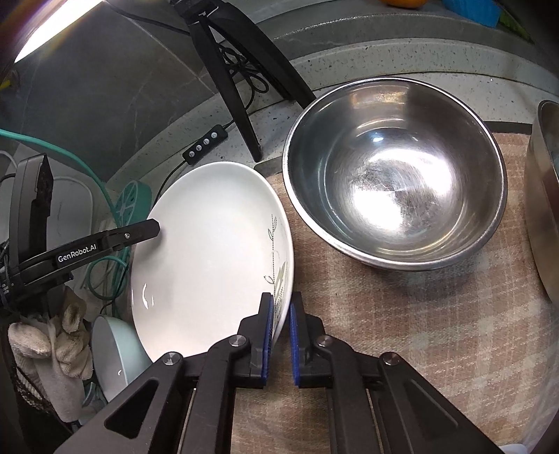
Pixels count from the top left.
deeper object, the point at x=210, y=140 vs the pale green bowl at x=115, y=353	the point at x=210, y=140
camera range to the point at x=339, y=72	19 cm
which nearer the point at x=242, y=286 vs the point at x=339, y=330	the point at x=339, y=330
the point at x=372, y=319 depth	11 cm
